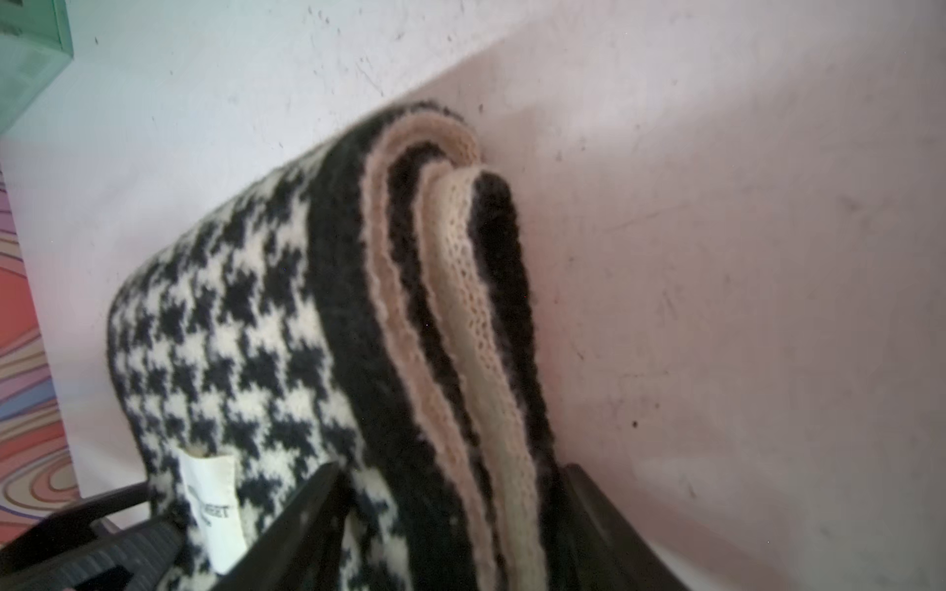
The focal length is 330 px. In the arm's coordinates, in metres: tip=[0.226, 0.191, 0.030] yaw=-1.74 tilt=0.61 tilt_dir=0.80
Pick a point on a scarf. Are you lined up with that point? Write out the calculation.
Scarf: at (255, 333)
Where the gripper would land, going straight down: (460, 484)
Gap right in the image: about -0.050 m
Gap up in the image: about 0.040 m
Image right, in the arm's axes = (cos(yaw), sin(yaw)) = (cos(-1.74), sin(-1.74)) = (-0.168, -0.986)
Image up, in the arm's axes = (-sin(yaw), cos(yaw)) = (0.986, -0.168)
Move = gap right * image right + gap up * image up = -0.050 * (-0.168, -0.986) + 0.040 * (0.986, -0.168) = (0.048, 0.043) m
Goal = tip + move = (0.226, 0.191) + (0.048, 0.043) = (0.274, 0.234) m
Distance to move = sqrt(0.048^2 + 0.043^2) = 0.064 m
Lined up (within 0.02 m)? 0.064 >= 0.02, so no
